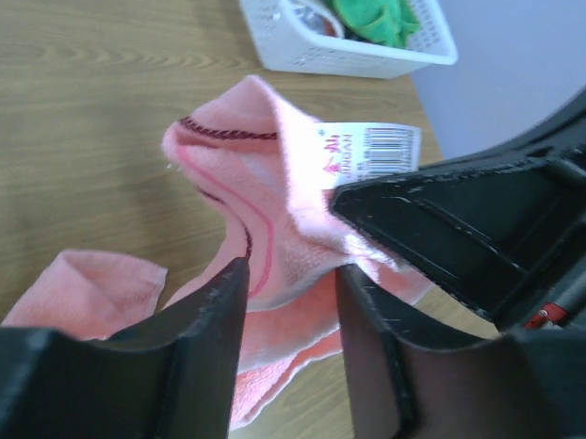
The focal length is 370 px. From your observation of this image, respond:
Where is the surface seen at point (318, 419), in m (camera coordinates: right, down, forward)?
(0.026, 0.201, 0.365)

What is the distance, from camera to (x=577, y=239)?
0.128 meters

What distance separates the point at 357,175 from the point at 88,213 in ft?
0.793

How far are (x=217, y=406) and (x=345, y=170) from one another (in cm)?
10.4

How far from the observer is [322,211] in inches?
6.09

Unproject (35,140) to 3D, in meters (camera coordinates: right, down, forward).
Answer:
(-0.206, -0.063, 0.293)

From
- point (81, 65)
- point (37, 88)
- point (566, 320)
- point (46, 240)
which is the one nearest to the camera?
point (566, 320)

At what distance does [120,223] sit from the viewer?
12.26 inches

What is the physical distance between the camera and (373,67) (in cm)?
52.7

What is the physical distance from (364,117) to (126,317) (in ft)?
1.393

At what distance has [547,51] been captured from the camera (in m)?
0.566

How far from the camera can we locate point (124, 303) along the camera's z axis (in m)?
0.293

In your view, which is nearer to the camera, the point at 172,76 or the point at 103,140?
the point at 103,140

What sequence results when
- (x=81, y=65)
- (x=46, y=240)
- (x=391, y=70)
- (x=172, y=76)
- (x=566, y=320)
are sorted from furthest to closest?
(x=391, y=70)
(x=172, y=76)
(x=81, y=65)
(x=46, y=240)
(x=566, y=320)

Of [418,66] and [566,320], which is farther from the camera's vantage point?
[418,66]

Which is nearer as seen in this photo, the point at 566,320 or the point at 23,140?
the point at 566,320

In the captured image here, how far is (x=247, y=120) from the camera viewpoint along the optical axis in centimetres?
16.5

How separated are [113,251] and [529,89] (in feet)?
2.135

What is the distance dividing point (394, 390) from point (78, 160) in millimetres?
324

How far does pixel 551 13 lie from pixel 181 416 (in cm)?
72.8

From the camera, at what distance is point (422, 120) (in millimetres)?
654

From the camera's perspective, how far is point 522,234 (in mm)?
140

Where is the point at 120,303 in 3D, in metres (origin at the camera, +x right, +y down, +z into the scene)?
(-0.138, 0.067, 0.291)
